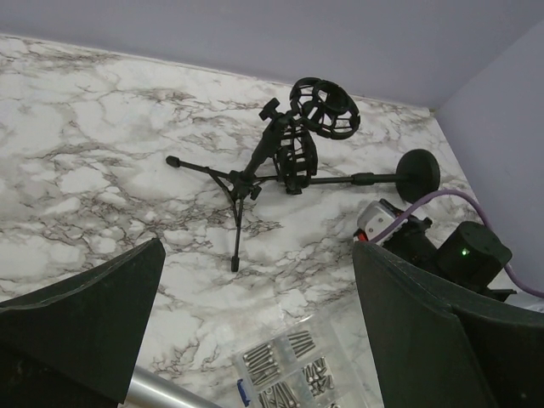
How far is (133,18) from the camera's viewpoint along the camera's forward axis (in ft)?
1.731

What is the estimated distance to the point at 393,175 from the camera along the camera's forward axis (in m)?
0.645

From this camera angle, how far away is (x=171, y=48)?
0.590m

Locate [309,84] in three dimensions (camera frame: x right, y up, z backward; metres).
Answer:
(0.044, 0.152, -0.408)

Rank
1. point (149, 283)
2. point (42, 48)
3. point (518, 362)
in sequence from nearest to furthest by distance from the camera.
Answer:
point (518, 362) < point (149, 283) < point (42, 48)

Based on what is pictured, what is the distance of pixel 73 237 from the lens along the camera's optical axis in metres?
0.405

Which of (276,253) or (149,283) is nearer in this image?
(149,283)

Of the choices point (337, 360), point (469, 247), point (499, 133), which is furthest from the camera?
point (499, 133)

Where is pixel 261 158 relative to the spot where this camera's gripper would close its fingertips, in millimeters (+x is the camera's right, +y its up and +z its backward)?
(-10, 80, -264)

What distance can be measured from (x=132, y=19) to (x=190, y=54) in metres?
0.112

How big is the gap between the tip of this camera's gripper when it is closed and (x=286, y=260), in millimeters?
370

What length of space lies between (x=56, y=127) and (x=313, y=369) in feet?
1.592

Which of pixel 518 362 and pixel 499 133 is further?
pixel 499 133

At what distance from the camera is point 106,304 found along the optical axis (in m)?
0.097

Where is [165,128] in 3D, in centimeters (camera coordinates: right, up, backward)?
(-17.5, 12.7, -53.3)

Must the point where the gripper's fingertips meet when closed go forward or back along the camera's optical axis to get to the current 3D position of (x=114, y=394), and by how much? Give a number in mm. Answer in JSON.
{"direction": "back", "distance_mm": 47}

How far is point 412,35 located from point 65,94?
0.656 metres

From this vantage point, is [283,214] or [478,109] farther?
[478,109]

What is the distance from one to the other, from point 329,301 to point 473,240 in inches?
8.51

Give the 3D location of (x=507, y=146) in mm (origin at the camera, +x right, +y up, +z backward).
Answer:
(554, 146, -784)

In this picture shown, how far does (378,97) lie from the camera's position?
0.837 meters

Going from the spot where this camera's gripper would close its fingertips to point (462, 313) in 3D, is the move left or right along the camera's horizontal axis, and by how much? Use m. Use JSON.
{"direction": "right", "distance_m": 0.046}

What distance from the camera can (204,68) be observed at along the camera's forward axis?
633 millimetres

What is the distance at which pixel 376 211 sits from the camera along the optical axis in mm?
460

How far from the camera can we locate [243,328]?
1.437 feet

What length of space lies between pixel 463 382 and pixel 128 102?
57.2cm

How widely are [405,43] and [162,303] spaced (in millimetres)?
689
